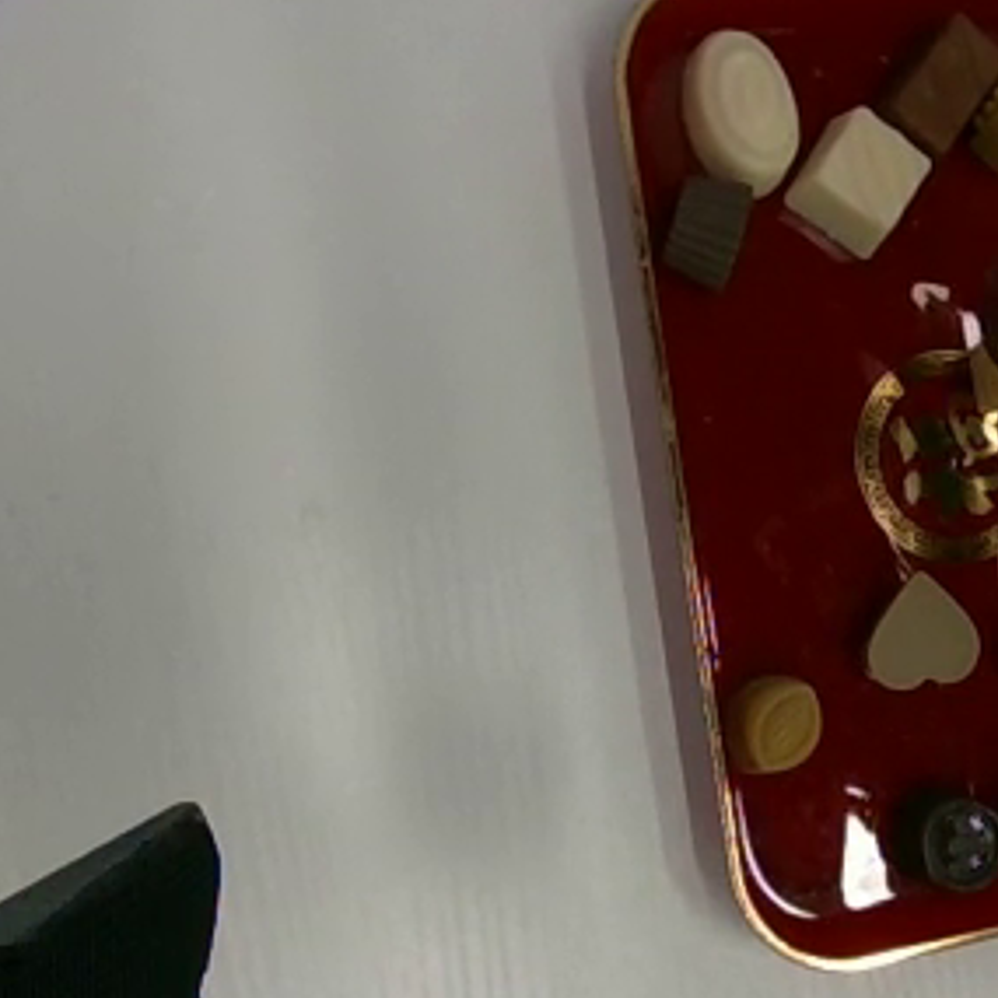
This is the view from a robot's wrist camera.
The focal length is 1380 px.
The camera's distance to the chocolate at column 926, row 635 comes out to 13.2 inches.
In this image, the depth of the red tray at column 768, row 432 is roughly 13.3 inches.
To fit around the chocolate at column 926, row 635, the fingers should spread 1.1 inches.
